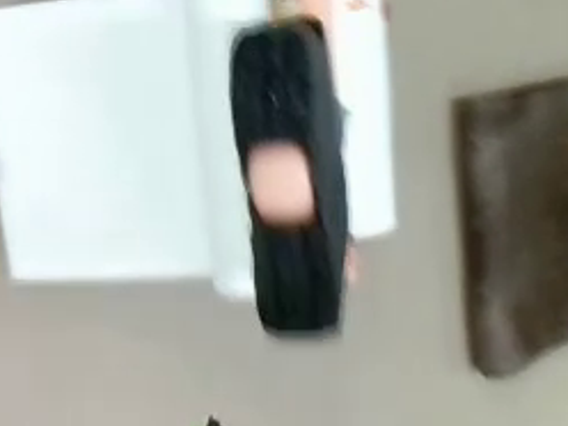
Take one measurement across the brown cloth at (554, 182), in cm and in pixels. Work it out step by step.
Actual size ~ 16.5 cm
Endpoints: (549, 80), (564, 343)
Size in pixels = sqrt((564 - 549)**2 + (343 - 80)**2) = 263 px
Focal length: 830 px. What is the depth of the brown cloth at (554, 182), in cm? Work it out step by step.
Distance from the camera = focal length * actual size / size in pixels = 830 * 16.5 / 263 = 52.1 cm
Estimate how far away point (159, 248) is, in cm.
28.4
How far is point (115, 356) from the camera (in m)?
0.329
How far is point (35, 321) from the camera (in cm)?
30.4
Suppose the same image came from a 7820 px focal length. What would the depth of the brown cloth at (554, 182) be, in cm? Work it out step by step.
Distance from the camera = focal length * actual size / size in pixels = 7820 * 16.5 / 263 = 490.6 cm
